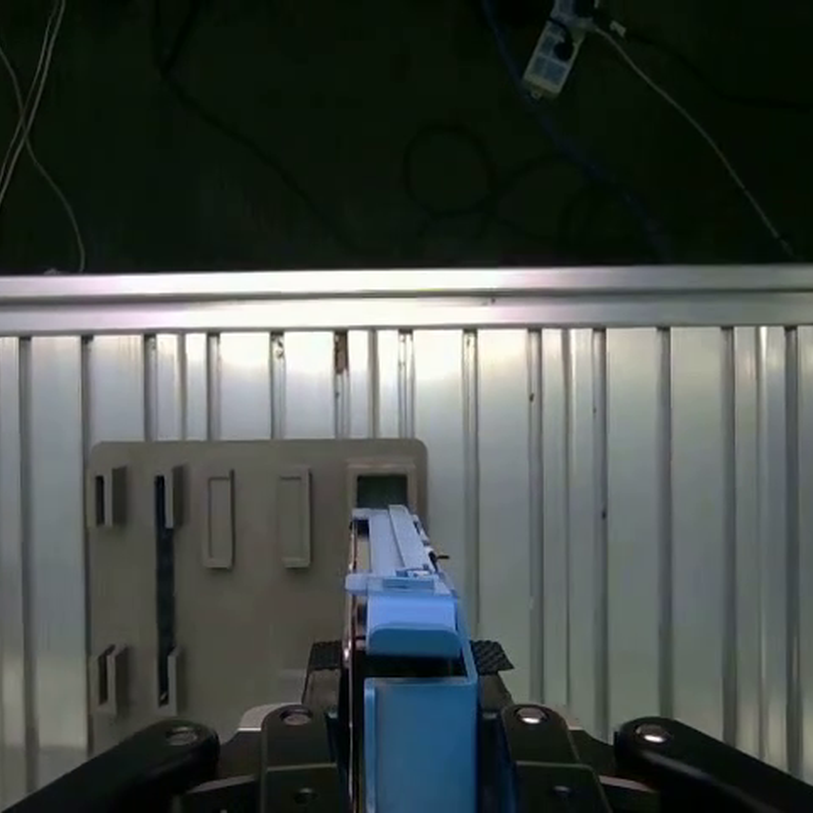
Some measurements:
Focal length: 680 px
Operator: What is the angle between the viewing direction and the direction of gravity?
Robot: Approximately 3 deg.
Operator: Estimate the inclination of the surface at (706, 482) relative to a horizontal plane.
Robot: Approximately 0 deg.
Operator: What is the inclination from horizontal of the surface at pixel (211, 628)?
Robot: Approximately 1 deg.
